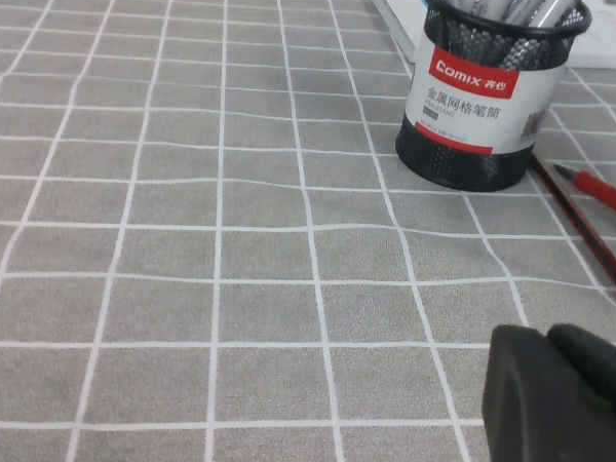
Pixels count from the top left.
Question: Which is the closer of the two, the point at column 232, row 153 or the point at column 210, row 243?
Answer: The point at column 210, row 243

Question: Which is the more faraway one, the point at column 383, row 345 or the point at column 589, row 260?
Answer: The point at column 589, row 260

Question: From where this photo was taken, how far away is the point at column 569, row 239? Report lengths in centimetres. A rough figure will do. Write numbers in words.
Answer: Thirty-three centimetres

